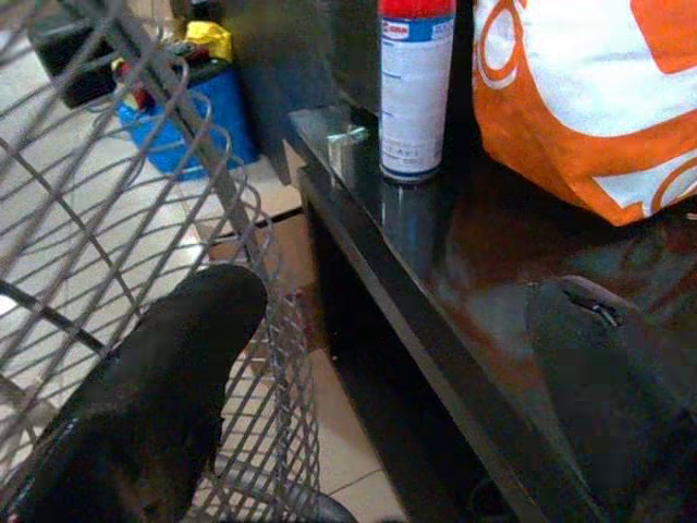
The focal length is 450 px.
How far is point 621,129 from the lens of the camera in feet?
0.961

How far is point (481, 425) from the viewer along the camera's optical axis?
274mm

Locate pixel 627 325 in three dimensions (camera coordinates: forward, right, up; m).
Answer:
(0.072, 0.045, -0.010)

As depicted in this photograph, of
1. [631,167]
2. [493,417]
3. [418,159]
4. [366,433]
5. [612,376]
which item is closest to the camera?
[612,376]

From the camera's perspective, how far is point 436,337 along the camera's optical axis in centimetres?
32.2

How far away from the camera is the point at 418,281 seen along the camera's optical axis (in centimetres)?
35.1

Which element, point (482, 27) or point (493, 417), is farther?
point (482, 27)

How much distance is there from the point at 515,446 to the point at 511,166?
0.215 meters

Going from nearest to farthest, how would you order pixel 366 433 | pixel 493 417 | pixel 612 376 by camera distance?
1. pixel 612 376
2. pixel 493 417
3. pixel 366 433

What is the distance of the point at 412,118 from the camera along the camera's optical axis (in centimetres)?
38.0

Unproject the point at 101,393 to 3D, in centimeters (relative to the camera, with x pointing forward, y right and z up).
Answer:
(5.9, -3.4, -1.8)

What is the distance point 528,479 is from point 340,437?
659 mm

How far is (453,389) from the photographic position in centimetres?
29.3

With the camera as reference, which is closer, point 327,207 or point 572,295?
point 572,295

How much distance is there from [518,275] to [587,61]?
15.4 centimetres

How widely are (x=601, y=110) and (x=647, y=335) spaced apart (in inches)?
10.69

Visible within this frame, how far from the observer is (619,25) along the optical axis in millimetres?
258

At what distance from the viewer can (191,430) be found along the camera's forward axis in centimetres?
7.0

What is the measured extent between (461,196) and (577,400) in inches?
13.88

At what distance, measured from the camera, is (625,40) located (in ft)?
0.860

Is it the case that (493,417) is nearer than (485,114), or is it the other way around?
(493,417)

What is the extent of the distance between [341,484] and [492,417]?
0.619 meters

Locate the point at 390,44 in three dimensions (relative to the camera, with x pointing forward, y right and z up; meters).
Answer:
(0.337, 0.028, 0.170)
